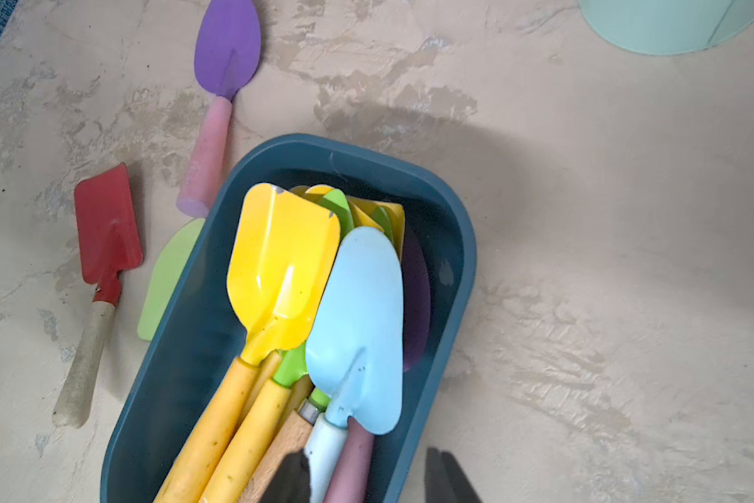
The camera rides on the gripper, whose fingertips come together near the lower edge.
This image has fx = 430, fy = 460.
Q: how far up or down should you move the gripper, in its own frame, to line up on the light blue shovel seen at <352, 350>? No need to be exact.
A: 0.06 meters down
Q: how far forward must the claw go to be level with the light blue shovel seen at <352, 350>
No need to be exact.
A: 0.12 meters
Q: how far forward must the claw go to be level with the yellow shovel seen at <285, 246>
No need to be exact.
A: 0.16 meters
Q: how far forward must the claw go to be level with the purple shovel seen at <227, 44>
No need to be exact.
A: 0.36 meters
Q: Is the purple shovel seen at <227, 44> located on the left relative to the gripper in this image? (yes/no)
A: yes
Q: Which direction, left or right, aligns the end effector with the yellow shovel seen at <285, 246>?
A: left
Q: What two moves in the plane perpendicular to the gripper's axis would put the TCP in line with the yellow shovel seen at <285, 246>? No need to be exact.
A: 0.05 meters left / 0.03 meters down
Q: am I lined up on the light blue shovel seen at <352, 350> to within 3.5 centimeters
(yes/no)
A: no
